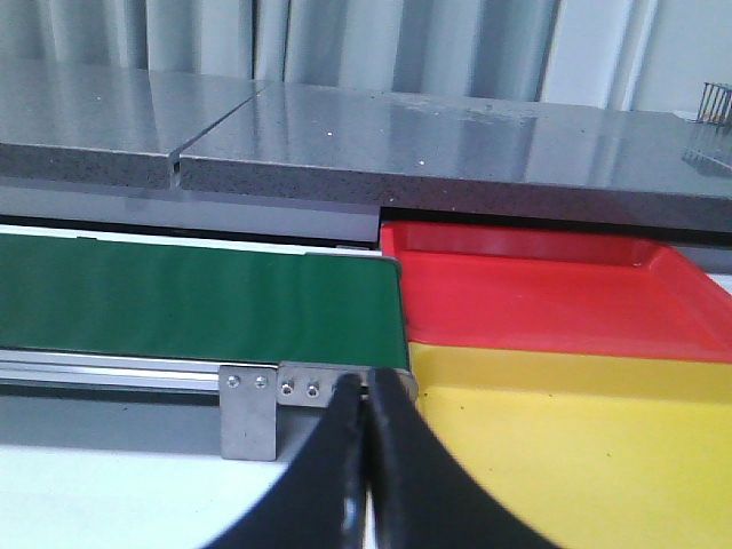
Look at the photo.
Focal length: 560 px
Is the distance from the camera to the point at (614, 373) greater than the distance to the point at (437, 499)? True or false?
true

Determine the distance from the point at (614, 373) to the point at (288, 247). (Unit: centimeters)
roughly 36.0 cm

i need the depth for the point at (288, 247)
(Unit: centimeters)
Its depth is about 63.6 cm.

